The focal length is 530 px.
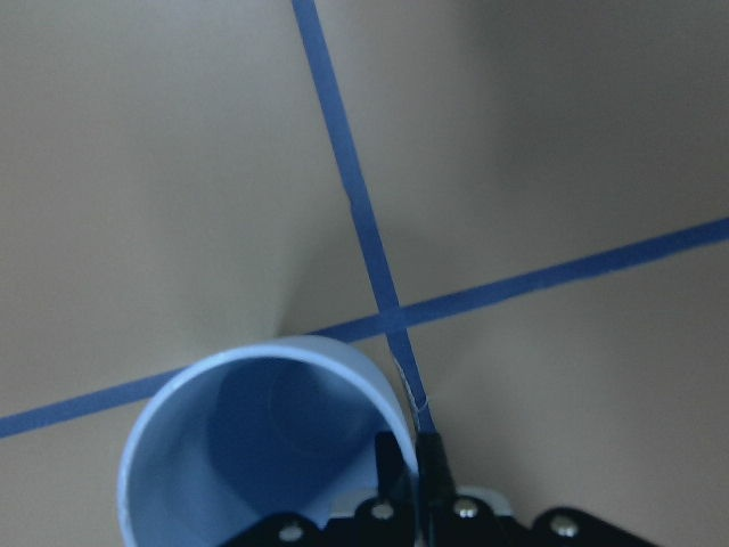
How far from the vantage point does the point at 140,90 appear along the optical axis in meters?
0.24

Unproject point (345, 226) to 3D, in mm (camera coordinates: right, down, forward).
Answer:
(-10, -22, 238)

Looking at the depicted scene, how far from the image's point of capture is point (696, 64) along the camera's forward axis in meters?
0.23

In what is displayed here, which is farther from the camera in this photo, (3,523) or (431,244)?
(3,523)

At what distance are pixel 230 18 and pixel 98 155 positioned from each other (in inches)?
3.42

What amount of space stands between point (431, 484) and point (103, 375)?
187mm

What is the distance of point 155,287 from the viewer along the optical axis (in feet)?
0.81

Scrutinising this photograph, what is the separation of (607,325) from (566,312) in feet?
0.06

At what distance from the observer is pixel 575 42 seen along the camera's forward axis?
22.8cm

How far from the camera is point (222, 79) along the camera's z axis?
238mm

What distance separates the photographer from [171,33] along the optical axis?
23.8 centimetres

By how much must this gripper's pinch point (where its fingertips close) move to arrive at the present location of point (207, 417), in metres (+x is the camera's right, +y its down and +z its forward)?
(-0.069, -0.007, 0.026)

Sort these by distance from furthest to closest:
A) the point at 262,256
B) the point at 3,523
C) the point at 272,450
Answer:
1. the point at 3,523
2. the point at 262,256
3. the point at 272,450

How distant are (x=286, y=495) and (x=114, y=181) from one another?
0.16 meters

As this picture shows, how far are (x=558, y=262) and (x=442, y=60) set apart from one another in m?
0.10

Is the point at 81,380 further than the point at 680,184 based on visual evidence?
Yes

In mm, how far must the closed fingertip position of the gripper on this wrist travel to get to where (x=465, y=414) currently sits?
88

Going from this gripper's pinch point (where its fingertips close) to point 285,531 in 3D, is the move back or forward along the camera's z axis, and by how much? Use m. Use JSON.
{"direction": "back", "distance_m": 0.057}

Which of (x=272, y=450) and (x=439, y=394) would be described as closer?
(x=272, y=450)

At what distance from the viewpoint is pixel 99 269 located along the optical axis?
0.25m

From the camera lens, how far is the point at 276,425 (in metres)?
0.23

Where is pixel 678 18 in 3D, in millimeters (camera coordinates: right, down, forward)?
(133, -110, 224)

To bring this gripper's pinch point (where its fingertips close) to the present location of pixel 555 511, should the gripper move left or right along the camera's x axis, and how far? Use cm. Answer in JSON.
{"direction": "right", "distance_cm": 2.6}

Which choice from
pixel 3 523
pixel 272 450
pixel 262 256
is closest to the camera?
pixel 272 450

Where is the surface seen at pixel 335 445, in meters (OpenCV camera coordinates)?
(-0.014, 0.075, 0.235)

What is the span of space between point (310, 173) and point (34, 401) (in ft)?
0.56

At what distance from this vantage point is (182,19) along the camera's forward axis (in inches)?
9.34
